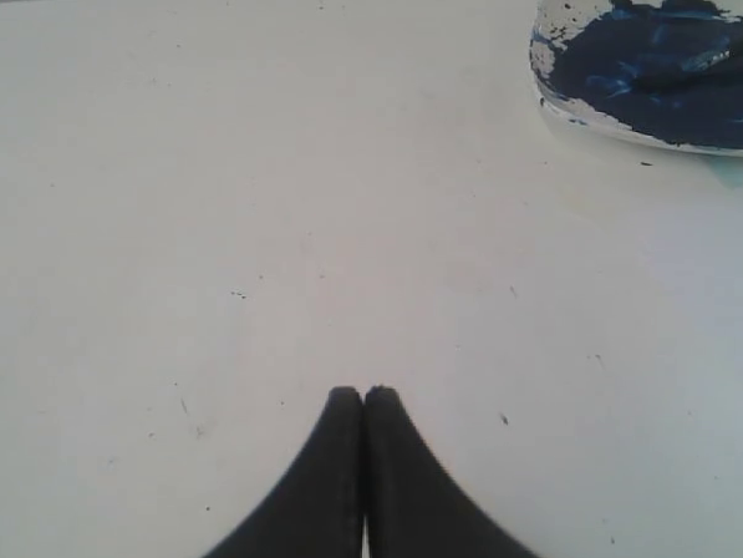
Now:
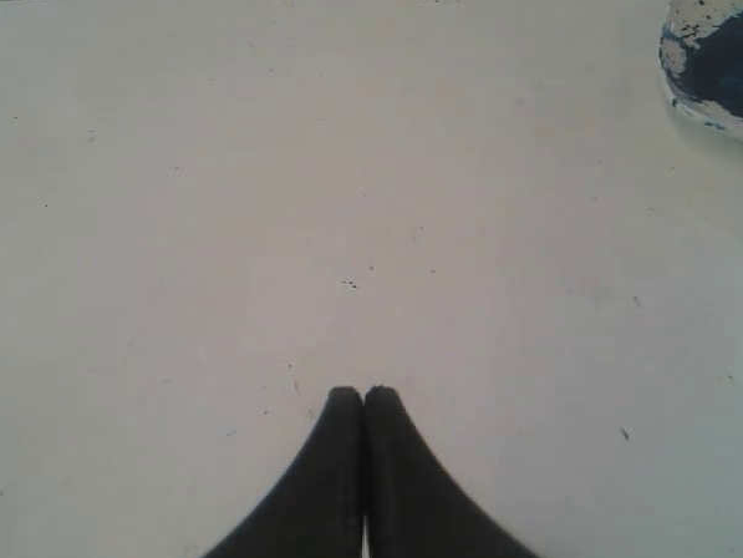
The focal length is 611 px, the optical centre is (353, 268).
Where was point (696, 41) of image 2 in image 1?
[563, 43]
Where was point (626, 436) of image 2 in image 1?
[505, 421]
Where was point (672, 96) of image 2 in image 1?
[540, 95]
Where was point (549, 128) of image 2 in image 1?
[431, 130]
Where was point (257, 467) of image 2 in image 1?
[142, 494]
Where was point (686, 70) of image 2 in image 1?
[554, 70]
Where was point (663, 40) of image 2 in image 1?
[533, 42]
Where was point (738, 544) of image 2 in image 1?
[609, 516]
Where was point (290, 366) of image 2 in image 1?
[177, 385]
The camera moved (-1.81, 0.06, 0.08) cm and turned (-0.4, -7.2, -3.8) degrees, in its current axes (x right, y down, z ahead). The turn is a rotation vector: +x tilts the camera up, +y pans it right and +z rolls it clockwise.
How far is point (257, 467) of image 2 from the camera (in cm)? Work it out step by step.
In image 1: (142, 494)
Lens distortion: small
Corrected for the turn = (142, 494) rotated by (0.4, 7.2, 3.8) degrees = (212, 470)
Shift in x = 212 - 257 = -45 px
Pixels from centre = 212 - 353 = -141 px
Depth = (focal length * move right - pixels from centre * move ahead) / shift = (611 * (-1.81) - (-141) * 0.08) / (-45) = (-1105.91 - (-11.28)) / (-45) = -1094.63 / (-45) = 24.3 cm
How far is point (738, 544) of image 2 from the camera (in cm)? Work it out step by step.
In image 1: (609, 516)
Lens distortion: small
Corrected for the turn = (609, 516) rotated by (0.4, 7.2, 3.8) degrees = (685, 546)
Shift in x = 685 - 738 = -53 px
Pixels from centre = 685 - 353 = 332 px
Depth = (focal length * move right - pixels from centre * move ahead) / shift = (611 * (-1.81) - 332 * 0.08) / (-53) = (-1105.91 - 26.56) / (-53) = -1132.47 / (-53) = 21.4 cm
